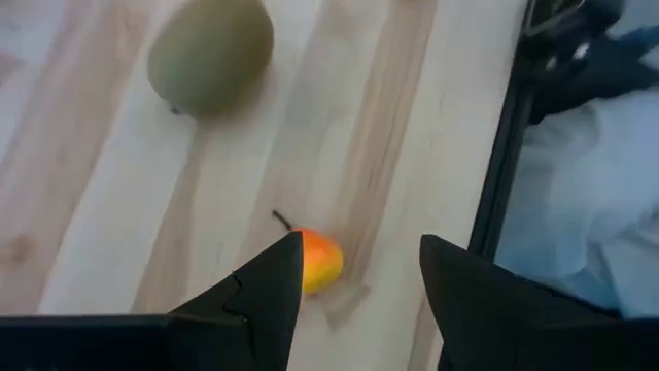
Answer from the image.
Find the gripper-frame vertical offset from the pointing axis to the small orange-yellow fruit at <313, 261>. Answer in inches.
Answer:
It's 1.8 inches down in the gripper's frame.
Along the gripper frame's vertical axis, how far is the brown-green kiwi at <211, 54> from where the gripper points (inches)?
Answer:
You'd move 2.4 inches up.
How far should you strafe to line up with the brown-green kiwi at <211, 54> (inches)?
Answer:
2.6 inches to the left.
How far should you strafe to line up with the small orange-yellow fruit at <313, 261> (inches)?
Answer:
0.8 inches to the left.
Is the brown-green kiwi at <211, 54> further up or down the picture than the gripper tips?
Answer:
The brown-green kiwi at <211, 54> is further up in the picture.
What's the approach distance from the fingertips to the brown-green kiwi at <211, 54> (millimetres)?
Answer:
Roughly 71 millimetres ahead of the tips.
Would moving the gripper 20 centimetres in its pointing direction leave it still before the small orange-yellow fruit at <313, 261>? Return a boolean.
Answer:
False
